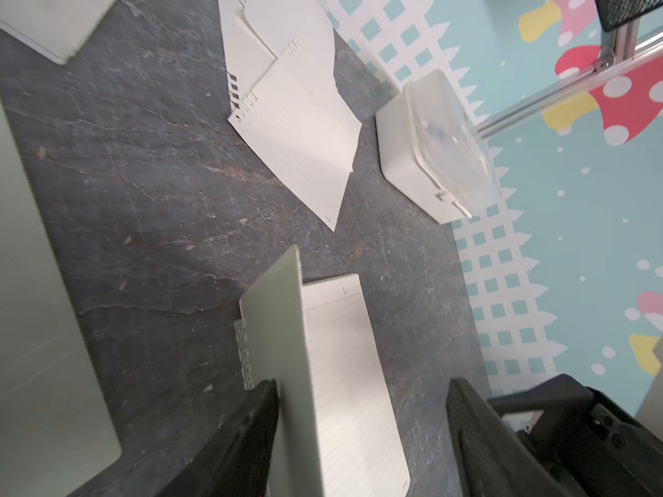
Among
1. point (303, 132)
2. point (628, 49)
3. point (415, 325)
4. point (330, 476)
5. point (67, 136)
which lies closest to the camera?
point (67, 136)

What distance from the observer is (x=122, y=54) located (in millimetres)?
198

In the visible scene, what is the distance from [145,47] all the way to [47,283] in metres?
0.166

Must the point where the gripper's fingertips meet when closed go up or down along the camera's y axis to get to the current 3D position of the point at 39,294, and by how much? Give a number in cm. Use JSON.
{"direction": "up", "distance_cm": 2.8}

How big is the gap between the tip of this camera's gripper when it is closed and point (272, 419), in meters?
0.030

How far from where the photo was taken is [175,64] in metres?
0.226

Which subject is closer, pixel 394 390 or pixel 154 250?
pixel 154 250

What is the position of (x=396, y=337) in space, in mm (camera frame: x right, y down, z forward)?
(86, 107, 357)

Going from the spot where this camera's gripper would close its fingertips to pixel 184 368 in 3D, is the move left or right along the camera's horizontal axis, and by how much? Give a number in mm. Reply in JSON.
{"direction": "left", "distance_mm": 96}

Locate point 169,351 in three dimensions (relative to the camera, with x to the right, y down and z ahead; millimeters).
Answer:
(-93, 56, 173)

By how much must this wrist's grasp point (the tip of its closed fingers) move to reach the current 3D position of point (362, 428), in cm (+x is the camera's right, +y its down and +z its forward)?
(2.2, 11.4, 17.4)

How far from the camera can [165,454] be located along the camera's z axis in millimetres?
159

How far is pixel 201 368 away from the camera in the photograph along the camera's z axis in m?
0.183

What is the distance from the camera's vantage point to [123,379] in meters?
0.156

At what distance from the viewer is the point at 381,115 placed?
47.7 centimetres

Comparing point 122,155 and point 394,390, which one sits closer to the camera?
point 122,155

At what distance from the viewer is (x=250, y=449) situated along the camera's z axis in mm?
81

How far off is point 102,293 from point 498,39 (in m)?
0.714

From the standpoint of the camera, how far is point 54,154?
16.0 cm

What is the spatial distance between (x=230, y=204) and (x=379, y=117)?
0.355 metres

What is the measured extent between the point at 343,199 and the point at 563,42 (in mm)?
608

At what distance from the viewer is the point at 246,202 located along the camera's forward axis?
241 mm

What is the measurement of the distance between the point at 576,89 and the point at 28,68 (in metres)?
0.892

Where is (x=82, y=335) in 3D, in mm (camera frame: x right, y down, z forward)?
(-120, 39, 148)

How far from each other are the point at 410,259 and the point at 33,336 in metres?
0.405

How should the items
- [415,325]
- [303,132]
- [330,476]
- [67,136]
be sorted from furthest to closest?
[415,325]
[303,132]
[330,476]
[67,136]
